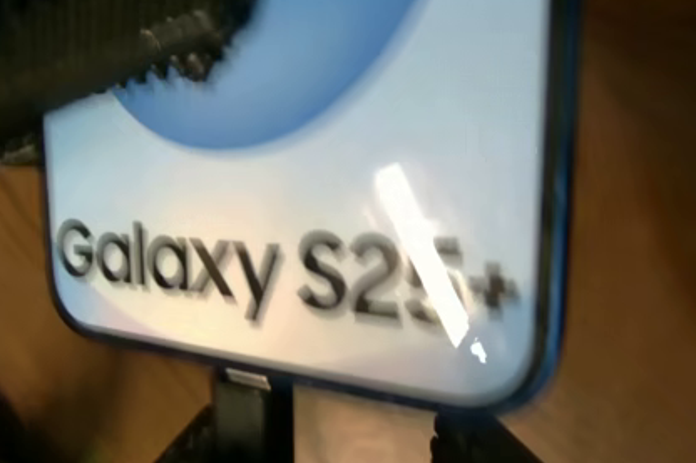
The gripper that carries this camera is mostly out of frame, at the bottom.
**how far is the phone at (310,204) away from the gripper tips
Roughly is fine.**
0.05 m

